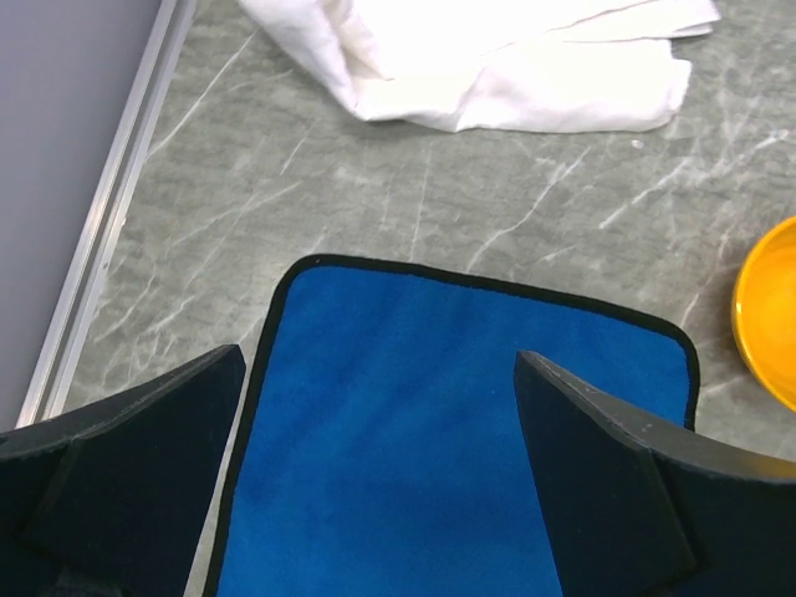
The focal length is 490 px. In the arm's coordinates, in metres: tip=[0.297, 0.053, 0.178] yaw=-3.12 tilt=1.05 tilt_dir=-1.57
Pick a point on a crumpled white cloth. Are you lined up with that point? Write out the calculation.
Crumpled white cloth: at (498, 62)
Going straight down, the gripper lands at: (379, 372)
Error right in the picture ≈ 0.073 m
Error up in the picture ≈ 0.197 m
Picture right, in the arm's axes = (cos(yaw), sin(yaw)) = (cos(-3.12), sin(-3.12)) = (-1.000, -0.022)
Picture up, in the arm's axes = (-sin(yaw), cos(yaw)) = (0.022, -1.000)
Move = error right · picture right + error up · picture up = 0.073 · (-1.000, -0.022) + 0.197 · (0.022, -1.000) = (-0.069, -0.199) m
Goal = tip + move = (0.297, 0.053) + (-0.069, -0.199) = (0.228, -0.146) m
Length of the move = √((-0.069)² + (-0.199)²) = 0.211 m
Lined up (within 0.02 m)? 0.211 ≥ 0.02, so no
